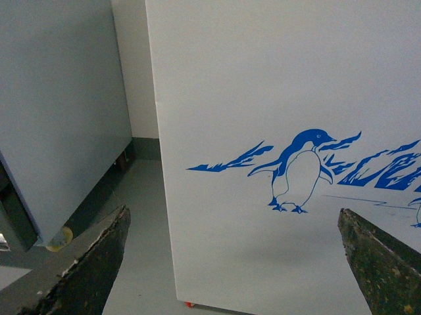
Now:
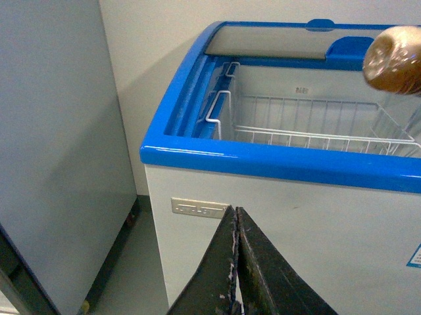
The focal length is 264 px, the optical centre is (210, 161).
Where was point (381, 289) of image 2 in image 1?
hidden
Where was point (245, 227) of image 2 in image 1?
on the gripper
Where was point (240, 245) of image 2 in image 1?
on the gripper
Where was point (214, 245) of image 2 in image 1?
on the gripper
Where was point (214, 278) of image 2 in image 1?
on the gripper
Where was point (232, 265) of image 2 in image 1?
on the gripper
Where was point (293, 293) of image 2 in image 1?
on the gripper
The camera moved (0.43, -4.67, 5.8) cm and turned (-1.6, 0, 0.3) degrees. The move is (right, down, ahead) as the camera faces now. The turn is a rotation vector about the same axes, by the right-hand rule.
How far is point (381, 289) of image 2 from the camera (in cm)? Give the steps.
In image 1: hidden, so can't triangulate
Depth by eye ~ 33.1 cm
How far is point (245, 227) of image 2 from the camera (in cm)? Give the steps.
In image 1: it moves with the camera, so can't triangulate
Depth by eye ~ 8.4 cm
